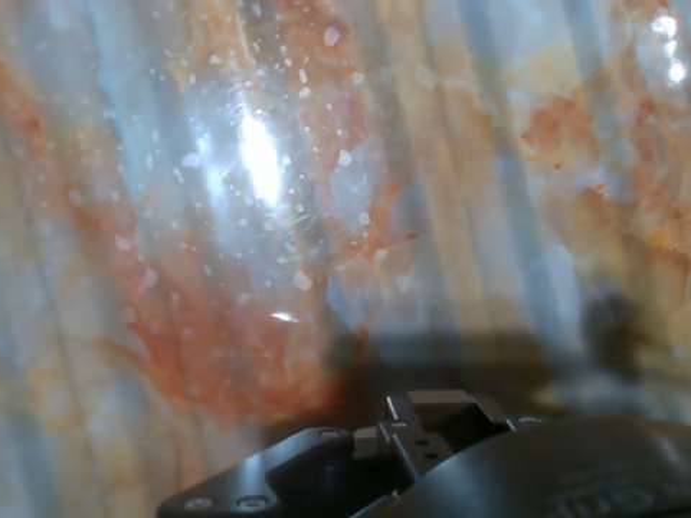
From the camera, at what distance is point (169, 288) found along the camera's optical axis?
10.81 inches

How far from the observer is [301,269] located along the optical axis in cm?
27.9

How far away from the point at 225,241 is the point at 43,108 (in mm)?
92

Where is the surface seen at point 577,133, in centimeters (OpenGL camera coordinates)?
(10.1, 5.5, -28.8)

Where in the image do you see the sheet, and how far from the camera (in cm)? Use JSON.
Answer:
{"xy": [222, 216], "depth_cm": 27.6}

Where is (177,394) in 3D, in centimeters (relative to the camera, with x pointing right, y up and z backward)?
(-7.1, -5.8, -27.5)

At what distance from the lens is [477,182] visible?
28.5 centimetres

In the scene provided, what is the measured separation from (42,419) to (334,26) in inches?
8.13

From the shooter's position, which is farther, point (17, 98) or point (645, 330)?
point (645, 330)

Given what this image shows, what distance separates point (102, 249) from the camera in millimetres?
272

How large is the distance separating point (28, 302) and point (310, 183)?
0.420 ft

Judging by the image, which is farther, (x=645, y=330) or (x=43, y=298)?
(x=645, y=330)

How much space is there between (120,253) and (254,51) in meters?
0.103

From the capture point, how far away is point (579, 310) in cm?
28.9

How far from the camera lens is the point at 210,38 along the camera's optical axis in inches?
10.80

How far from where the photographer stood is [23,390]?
0.270 metres

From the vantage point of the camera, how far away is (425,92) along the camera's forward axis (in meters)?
0.282
